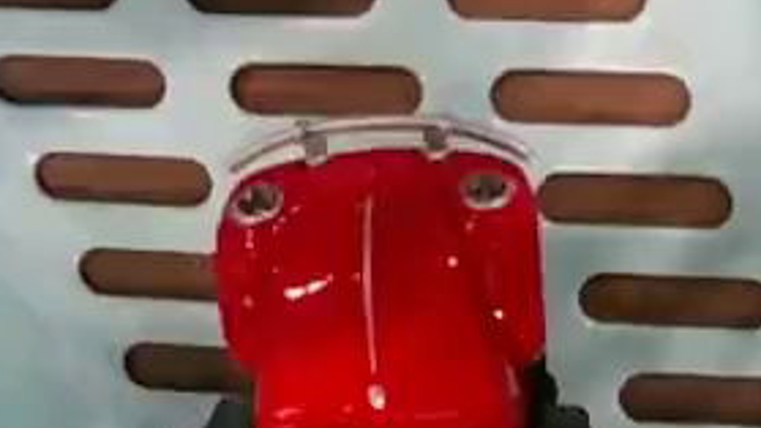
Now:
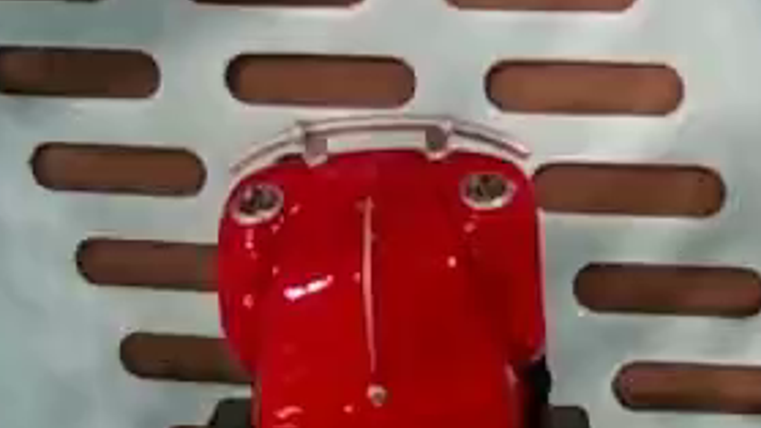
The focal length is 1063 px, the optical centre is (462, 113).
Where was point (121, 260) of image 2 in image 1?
[125, 270]
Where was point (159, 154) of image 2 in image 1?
[164, 163]
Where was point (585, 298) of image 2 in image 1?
[591, 309]
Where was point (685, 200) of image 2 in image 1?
[693, 211]
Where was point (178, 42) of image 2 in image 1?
[183, 51]
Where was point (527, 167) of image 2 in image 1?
[530, 170]
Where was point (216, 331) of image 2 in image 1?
[218, 337]
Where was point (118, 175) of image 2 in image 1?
[123, 185]
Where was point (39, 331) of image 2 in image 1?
[43, 341]
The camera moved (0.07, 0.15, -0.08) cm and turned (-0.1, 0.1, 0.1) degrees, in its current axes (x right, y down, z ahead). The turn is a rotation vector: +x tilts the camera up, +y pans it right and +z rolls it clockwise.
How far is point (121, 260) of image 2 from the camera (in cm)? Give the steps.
In image 1: (125, 270)
Lens distortion: small
Without the rotation = (125, 270) rotated by (0.1, -0.1, -0.1) degrees = (123, 269)
Disparity in y = 269 - 260 = 9 px, too small to triangulate
Depth by eye ≈ 22.0 cm
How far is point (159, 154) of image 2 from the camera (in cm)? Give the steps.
In image 1: (164, 163)
Lens distortion: small
Without the rotation = (164, 163) rotated by (0.1, -0.1, -0.1) degrees = (162, 162)
Disparity in y = 162 - 154 = 8 px, too small to triangulate
Depth by eye ≈ 21.6 cm
